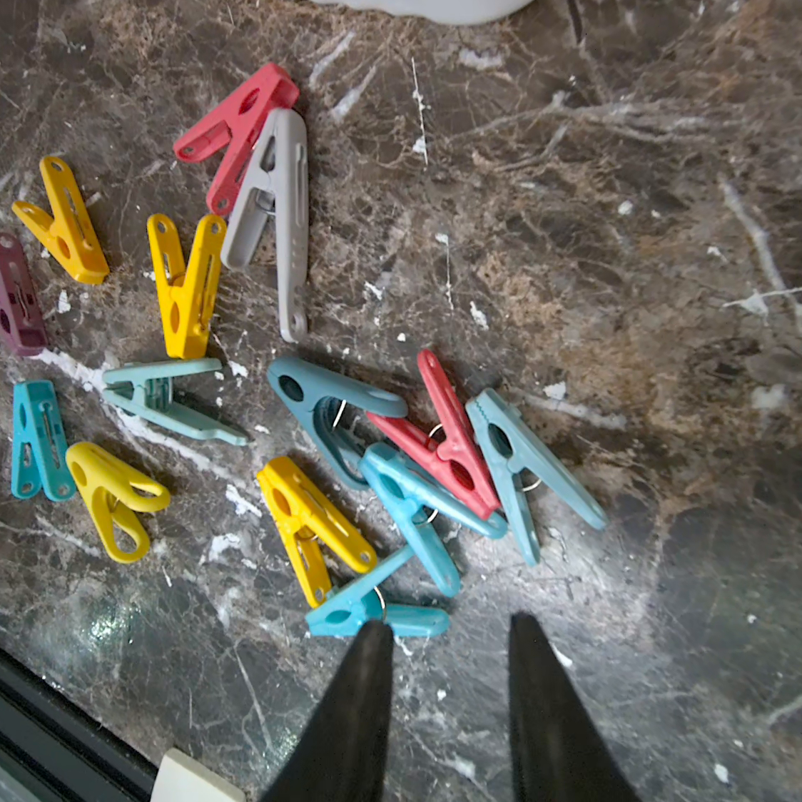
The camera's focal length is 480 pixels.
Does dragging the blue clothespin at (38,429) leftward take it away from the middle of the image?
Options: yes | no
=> yes
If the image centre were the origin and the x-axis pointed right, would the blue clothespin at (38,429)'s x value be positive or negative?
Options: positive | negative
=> negative
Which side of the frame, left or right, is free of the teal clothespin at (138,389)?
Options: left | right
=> right
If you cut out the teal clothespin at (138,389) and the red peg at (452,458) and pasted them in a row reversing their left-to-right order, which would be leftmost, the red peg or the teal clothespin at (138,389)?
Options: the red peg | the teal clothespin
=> the red peg
